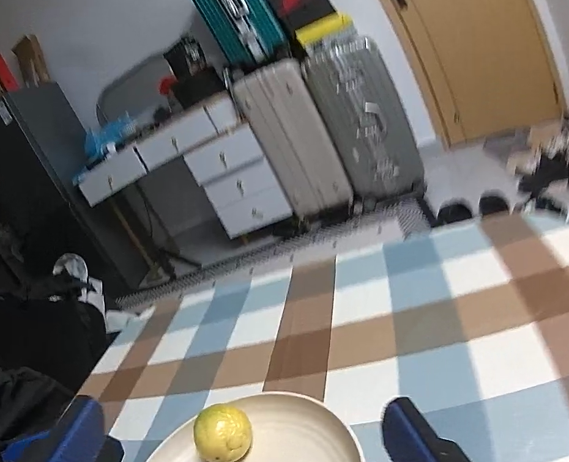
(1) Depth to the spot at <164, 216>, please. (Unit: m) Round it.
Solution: 2.52 m
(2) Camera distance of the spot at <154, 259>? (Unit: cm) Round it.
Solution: 242 cm
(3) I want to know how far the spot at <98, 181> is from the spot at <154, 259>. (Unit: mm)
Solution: 710 mm
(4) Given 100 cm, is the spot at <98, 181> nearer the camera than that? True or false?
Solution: false
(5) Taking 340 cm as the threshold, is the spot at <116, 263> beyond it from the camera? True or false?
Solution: false
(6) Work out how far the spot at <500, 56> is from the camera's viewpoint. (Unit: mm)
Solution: 1942 mm
